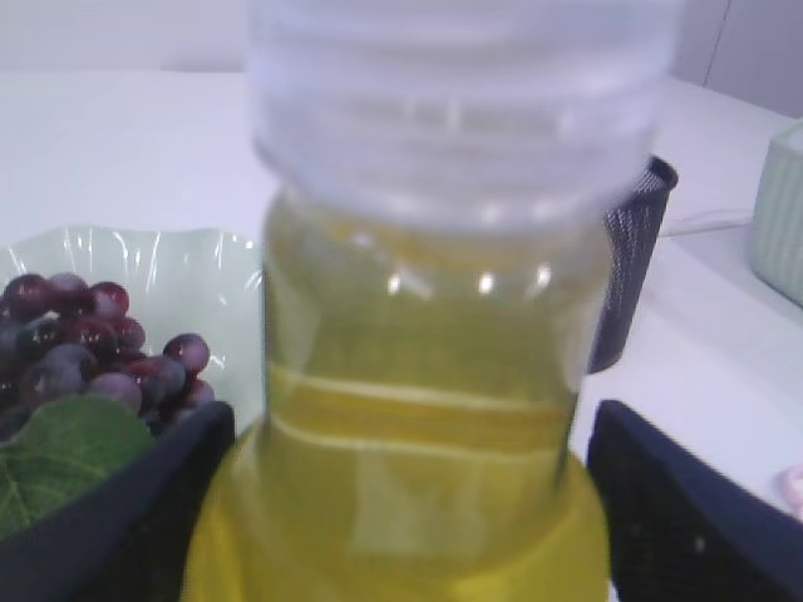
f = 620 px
Please find the distance between the green leaf near (x=57, y=459) and the gripper's fingertips. Measure in meters. No need to be exact. Tell me briefly. About 0.12 metres straight-line.
